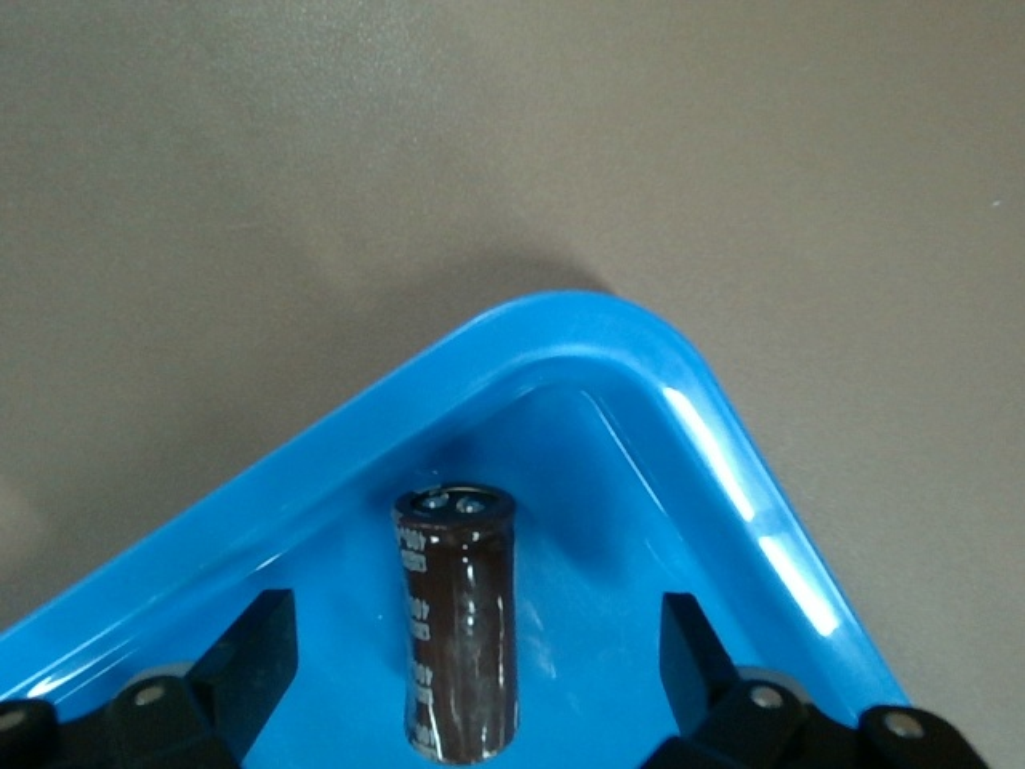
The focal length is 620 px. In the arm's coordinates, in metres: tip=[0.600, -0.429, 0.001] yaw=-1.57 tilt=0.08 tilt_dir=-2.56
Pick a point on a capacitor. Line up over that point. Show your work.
Capacitor: at (457, 617)
Spot straight below the gripper: (478, 626)
Gap right in the picture ≈ -0.004 m
Gap up in the picture ≈ 0.016 m
Picture right, in the arm's axes = (cos(yaw), sin(yaw)) = (cos(-1.57), sin(-1.57)) = (0.001, -1.000)
Picture up, in the arm's axes = (-sin(yaw), cos(yaw)) = (1.000, 0.001)
Move = gap right · picture right + gap up · picture up = -0.004 · (0.001, -1.000) + 0.016 · (1.000, 0.001) = (0.016, 0.004) m
Target = tip + move = (0.600, -0.429) + (0.016, 0.004) = (0.616, -0.425) m
Distance to move = √(0.016² + 0.004²) = 0.016 m
Already lined up (within 0.02 m)? 0.016 < 0.02, so yes
